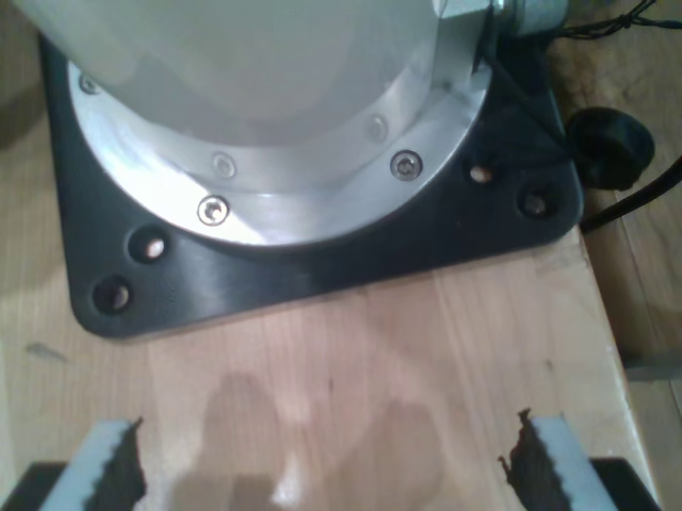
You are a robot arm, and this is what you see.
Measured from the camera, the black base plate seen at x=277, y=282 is 18.5 cm away.
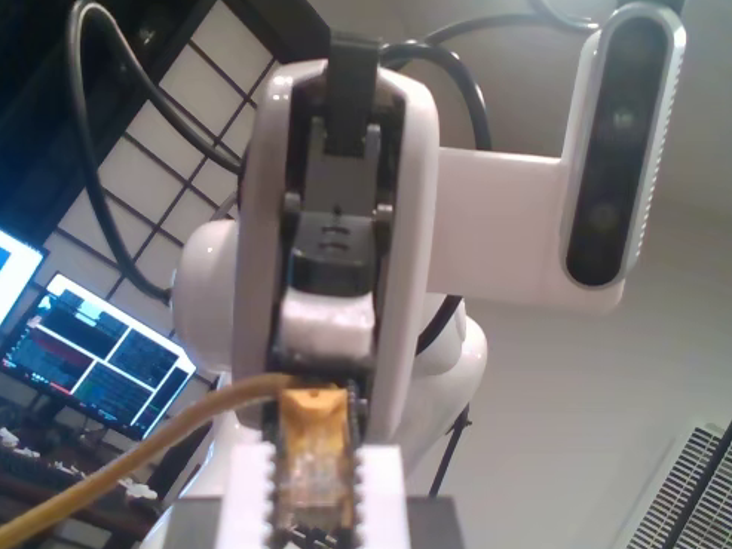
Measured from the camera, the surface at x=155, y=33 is 254.5 cm away.
